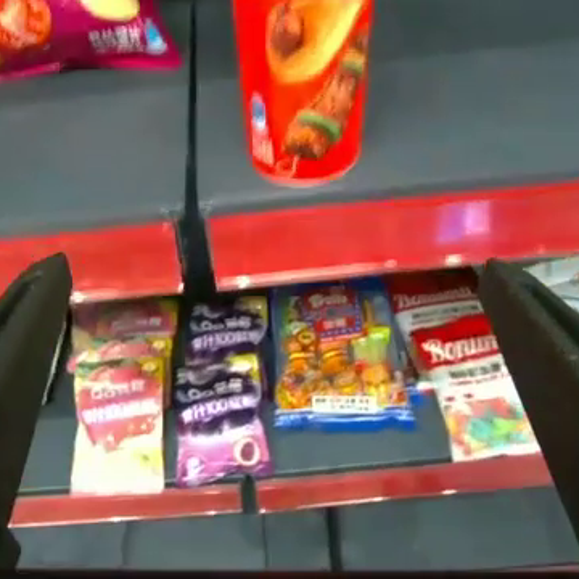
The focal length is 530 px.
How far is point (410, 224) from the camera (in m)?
0.274
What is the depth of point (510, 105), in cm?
31.9
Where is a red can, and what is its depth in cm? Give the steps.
Position in the image: (299, 81)
Edge pixels: (243, 92), (364, 92)
Apparent size = 364 - 243 = 121 px
Real size ≈ 5.9 cm
Distance from the camera = focal length × real size / apparent size = 530 × 5.9 / 121 = 25.8 cm
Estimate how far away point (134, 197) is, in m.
0.295
